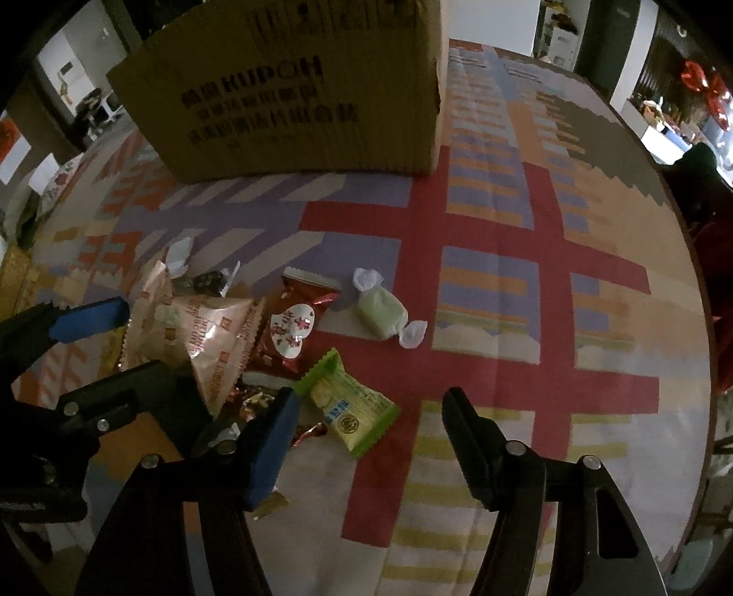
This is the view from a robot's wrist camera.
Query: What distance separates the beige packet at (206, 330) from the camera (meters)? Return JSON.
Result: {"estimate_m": 0.117}
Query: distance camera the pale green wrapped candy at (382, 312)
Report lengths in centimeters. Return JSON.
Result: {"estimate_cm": 13.9}
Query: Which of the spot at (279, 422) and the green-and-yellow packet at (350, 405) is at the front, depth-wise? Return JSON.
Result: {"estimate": "spot at (279, 422)"}
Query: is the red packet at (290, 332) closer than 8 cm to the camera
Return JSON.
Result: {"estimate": false}
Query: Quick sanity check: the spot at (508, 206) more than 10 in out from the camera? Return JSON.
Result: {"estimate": false}
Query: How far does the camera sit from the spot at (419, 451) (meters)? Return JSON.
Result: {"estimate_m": 0.124}
